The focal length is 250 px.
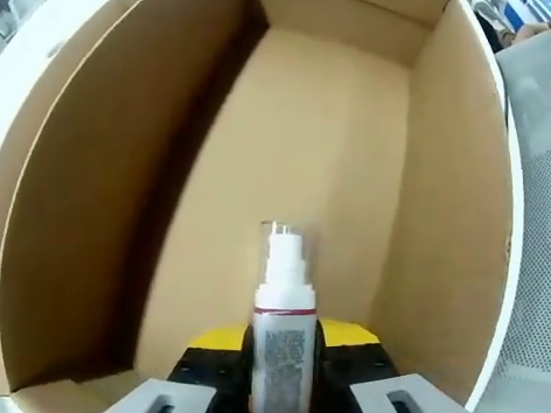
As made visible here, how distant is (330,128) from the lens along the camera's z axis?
15.0 centimetres

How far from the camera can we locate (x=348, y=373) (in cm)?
6.2

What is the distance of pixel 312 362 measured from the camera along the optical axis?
0.303ft

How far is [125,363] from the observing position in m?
0.114

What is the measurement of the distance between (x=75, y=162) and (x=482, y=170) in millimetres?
155

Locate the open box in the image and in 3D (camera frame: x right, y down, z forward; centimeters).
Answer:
[290,167], at (0.9, -2.3, 14.4)

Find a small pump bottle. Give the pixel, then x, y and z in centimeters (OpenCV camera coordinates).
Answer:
[283,348], at (0.3, 6.1, 9.4)

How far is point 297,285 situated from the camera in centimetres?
10.5

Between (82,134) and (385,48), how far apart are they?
209 mm

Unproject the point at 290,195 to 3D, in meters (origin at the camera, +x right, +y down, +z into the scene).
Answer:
(0.008, -0.006, 0.140)

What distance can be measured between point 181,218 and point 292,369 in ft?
0.326

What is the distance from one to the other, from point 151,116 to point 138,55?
0.036 metres

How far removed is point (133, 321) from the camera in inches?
4.77

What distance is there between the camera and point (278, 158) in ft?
0.475

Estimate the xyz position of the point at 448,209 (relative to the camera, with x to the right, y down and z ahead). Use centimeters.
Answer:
(7.1, 0.0, 8.3)

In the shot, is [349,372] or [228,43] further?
[228,43]

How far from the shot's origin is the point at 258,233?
0.135 metres

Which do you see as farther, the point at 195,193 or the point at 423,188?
the point at 195,193
